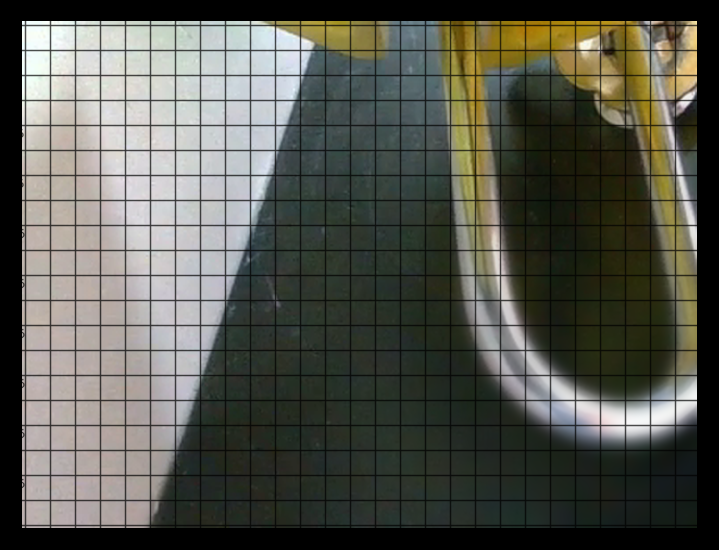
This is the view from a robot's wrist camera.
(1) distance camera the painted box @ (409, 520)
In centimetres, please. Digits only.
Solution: 7.6
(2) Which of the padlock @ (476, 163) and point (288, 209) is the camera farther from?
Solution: point (288, 209)
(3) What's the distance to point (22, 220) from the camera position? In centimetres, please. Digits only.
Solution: 7.1
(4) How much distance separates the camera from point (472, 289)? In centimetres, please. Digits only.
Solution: 7.2
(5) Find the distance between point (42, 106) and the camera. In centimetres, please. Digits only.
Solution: 7.4
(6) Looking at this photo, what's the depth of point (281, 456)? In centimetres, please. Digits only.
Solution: 8.4
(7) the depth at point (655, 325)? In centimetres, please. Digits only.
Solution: 8.0
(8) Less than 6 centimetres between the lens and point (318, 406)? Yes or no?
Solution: no
